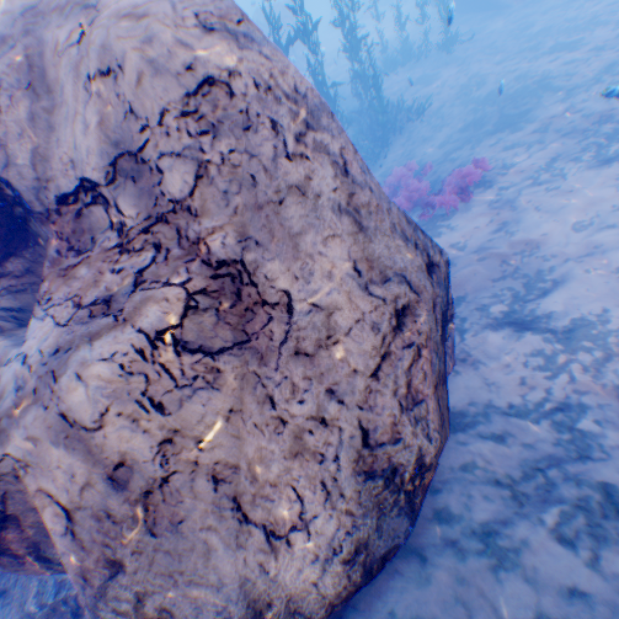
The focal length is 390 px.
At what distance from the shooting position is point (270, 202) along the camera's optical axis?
308 cm

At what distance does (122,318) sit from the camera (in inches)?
114

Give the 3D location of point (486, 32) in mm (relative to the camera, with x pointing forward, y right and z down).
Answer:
(20018, 8500, -13382)

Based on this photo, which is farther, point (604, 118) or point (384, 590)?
point (604, 118)

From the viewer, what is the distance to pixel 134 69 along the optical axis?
9.56 feet

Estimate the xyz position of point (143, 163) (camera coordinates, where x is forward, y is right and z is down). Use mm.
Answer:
(3172, -1362, -1187)

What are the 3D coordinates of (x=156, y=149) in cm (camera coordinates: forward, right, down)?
(310, -122, -126)

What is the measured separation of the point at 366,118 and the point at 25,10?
17118mm

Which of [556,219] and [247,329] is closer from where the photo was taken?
[247,329]

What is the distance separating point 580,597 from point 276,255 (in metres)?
3.62

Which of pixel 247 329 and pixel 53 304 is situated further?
pixel 53 304

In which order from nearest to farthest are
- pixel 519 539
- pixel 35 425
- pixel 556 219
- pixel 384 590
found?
pixel 35 425
pixel 384 590
pixel 519 539
pixel 556 219

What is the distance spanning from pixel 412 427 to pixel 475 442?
2.01 meters

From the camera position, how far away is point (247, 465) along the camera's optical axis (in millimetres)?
3098

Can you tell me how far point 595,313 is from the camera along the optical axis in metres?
6.41

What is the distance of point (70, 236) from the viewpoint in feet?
12.2

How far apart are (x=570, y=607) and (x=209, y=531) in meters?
2.87

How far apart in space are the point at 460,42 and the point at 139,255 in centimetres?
2275

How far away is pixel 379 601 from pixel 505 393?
332 cm

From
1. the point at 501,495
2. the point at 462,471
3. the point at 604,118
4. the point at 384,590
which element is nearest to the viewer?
the point at 384,590

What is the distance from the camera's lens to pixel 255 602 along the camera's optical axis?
3070 mm

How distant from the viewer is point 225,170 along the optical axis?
10.0ft

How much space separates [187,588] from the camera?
2.98 metres
